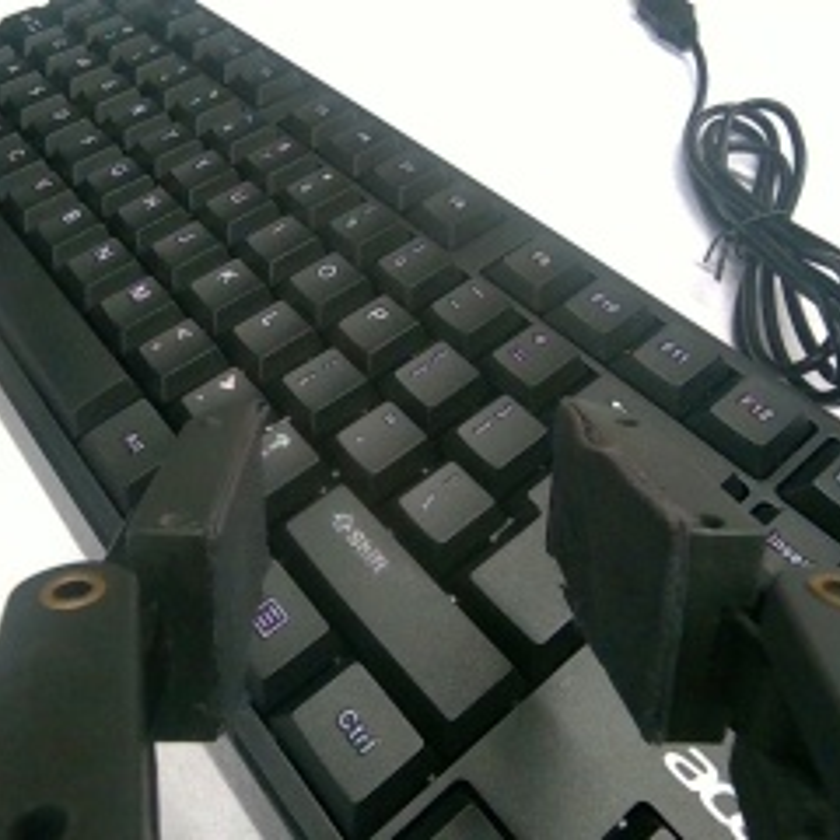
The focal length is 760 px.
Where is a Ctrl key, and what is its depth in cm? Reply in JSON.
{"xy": [355, 747], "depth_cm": 11.7}
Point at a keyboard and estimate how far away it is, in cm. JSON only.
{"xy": [197, 243], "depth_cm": 18.8}
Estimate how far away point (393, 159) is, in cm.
20.2
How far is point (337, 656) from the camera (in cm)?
13.0
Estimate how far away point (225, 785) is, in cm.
13.2
